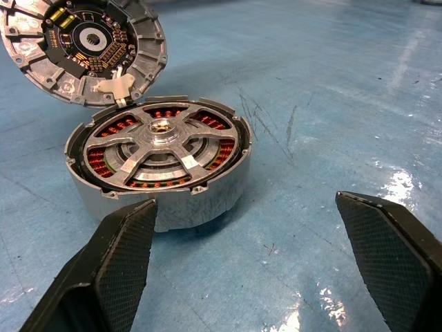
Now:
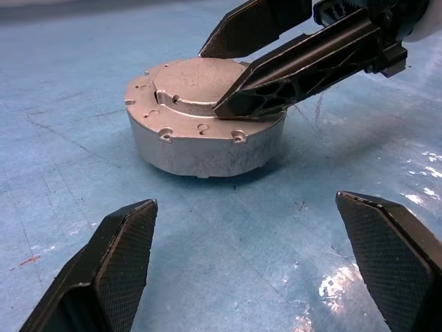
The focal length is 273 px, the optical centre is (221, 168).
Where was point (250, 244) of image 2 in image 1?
[213, 303]
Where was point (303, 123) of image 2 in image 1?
[274, 147]
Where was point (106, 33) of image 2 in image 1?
hidden
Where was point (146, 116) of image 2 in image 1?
moved
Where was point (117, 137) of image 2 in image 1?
[69, 175]
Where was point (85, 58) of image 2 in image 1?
hidden
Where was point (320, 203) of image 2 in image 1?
[291, 244]
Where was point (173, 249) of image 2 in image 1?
hidden
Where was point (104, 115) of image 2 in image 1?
[56, 148]
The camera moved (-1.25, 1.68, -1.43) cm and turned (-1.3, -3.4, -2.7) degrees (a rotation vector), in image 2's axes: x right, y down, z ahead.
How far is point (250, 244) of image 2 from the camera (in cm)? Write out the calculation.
In image 1: (213, 303)
Lens distortion: small
Corrected for the turn = (213, 303) rotated by (1.3, 3.4, 2.7) degrees = (223, 295)
Shift in y = 295 - 244 = 51 px
Pixels from centre = 295 - 168 = 127 px
Depth = (focal length × move down - pixels from centre × move ahead) / shift = (273 × 1.68 - 127 × (-1.43)) / 51 = (458.64 - (-181.61)) / 51 = 640.25 / 51 = 12.6 cm
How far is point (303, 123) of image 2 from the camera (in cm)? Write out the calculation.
In image 1: (274, 147)
Lens distortion: small
Corrected for the turn = (274, 147) rotated by (1.3, 3.4, 2.7) degrees = (292, 143)
Shift in y = 143 - 123 = 20 px
Pixels from centre = 143 - 168 = -25 px
Depth = (focal length × move down - pixels from centre × move ahead) / shift = (273 × 1.68 - (-25) × (-1.43)) / 20 = (458.64 - 35.75) / 20 = 422.89 / 20 = 21.1 cm
